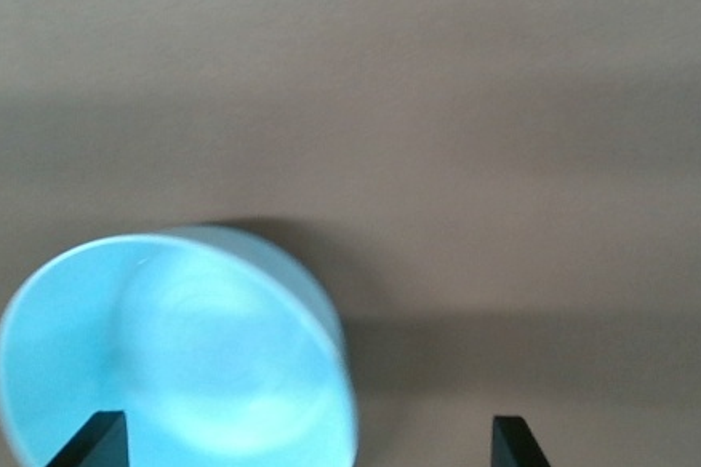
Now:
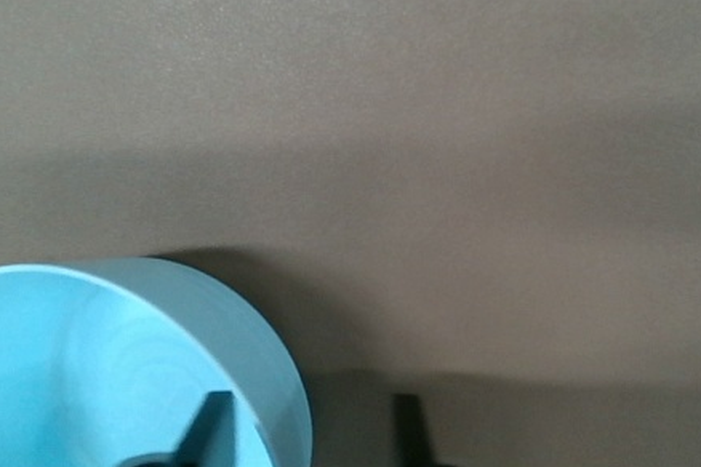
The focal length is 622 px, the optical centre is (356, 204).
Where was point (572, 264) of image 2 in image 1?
[563, 226]
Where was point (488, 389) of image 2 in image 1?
[493, 323]
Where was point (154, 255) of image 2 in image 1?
[209, 220]
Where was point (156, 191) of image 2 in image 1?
[213, 165]
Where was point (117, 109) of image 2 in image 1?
[179, 93]
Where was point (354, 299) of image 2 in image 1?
[387, 255]
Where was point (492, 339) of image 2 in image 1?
[498, 285]
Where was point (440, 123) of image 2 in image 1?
[466, 115]
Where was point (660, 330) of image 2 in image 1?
[625, 275]
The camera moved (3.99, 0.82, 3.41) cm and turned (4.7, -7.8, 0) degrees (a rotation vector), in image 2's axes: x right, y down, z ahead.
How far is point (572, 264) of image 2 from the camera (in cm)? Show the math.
Match in image 1: (563, 226)
Lens distortion: small
With the camera's turn undone = (563, 226) rotated by (-4.7, 7.8, 0) degrees = (664, 280)
Disparity in x = 664 - 572 = 92 px
Pixels from centre = 664 - 356 = 308 px
Depth = (focal length * move right - pixels from centre * move ahead) / disparity = (622 * 3.99 - 308 * 3.41) / 92 = (2481.78 - 1050.28) / 92 = 1431.5 / 92 = 15.6 cm
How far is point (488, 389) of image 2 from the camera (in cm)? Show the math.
Match in image 1: (493, 323)
Lens distortion: small
With the camera's turn undone = (493, 323) rotated by (-4.7, 7.8, 0) degrees = (589, 383)
Disparity in x = 589 - 488 = 101 px
Pixels from centre = 589 - 356 = 233 px
Depth = (focal length * move right - pixels from centre * move ahead) / disparity = (622 * 3.99 - 233 * 3.41) / 101 = (2481.78 - 794.53) / 101 = 1687.25 / 101 = 16.7 cm
